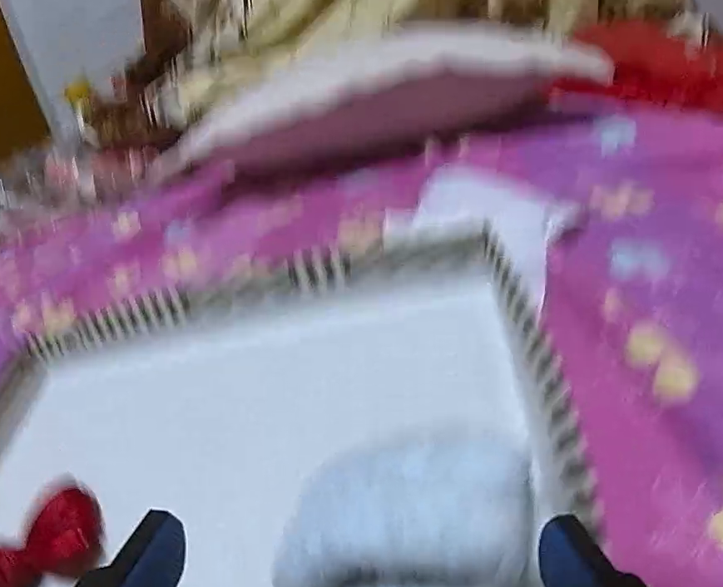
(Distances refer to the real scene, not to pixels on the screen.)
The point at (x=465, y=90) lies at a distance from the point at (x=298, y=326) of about 28.6 centimetres.
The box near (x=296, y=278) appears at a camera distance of 28.6 centimetres.
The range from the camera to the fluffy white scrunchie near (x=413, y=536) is 11.4 centimetres.
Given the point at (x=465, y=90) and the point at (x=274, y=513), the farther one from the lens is the point at (x=465, y=90).
